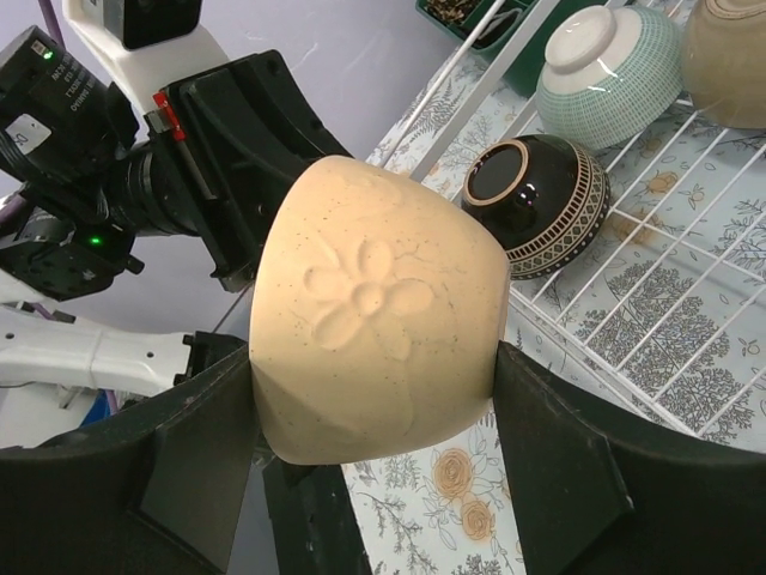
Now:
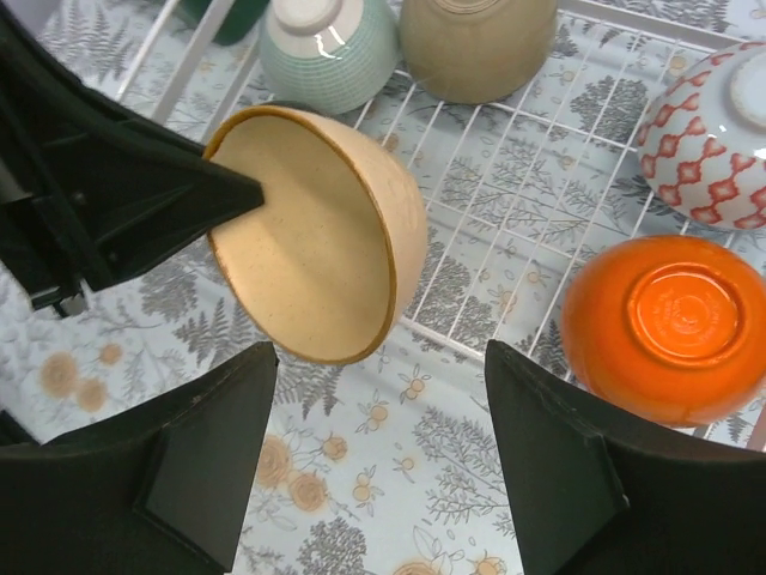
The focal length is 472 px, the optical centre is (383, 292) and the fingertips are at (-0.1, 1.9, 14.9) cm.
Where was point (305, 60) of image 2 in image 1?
[568, 96]
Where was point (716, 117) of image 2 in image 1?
out of view
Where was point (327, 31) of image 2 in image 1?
[594, 64]
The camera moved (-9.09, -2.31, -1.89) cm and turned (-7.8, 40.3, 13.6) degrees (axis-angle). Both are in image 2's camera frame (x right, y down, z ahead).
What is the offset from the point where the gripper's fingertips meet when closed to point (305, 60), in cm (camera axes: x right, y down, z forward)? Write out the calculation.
In image 1: (568, 96)
Lens distortion: small
Without the rotation = (568, 96) rotated by (7.8, -40.3, -13.6) degrees = (158, 10)
Shift in x = 158 − 305 = -147 px
Pixels from centre = 158 − 383 = -225 px
Depth = (focal length × move right − pixels from centre × move ahead) / shift = (472 × (-9.09) − (-225) × (-1.89)) / (-147) = (-4290.48 − 425.25) / (-147) = -4715.73 / (-147) = 32.1 cm
Right of the camera = (x − centre x) × depth / focal length = (305 − 383) × 32.1 / 472 = -5.3 cm
Down from the camera = (y − centre y) × depth / focal length = (60 − 292) × 32.1 / 472 = -15.8 cm
Offset = (right, down, depth) − fingertips = (-5.3, -15.8, 32.1) − (-0.1, 1.9, 14.9) = (-5.2, -17.7, 17.2) cm
Between the fingers? no
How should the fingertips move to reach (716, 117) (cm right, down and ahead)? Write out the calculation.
In image 1: out of view, so can't triangulate
Depth by eye ≈ 25.7 cm
Right of the camera ≈ 18.4 cm
Down from the camera ≈ -9.7 cm
Offset = (right, down, depth) − fingertips = (18.4, -9.7, 25.7) − (-0.1, 1.9, 14.9) = (18.5, -11.6, 10.8) cm
Between the fingers? no
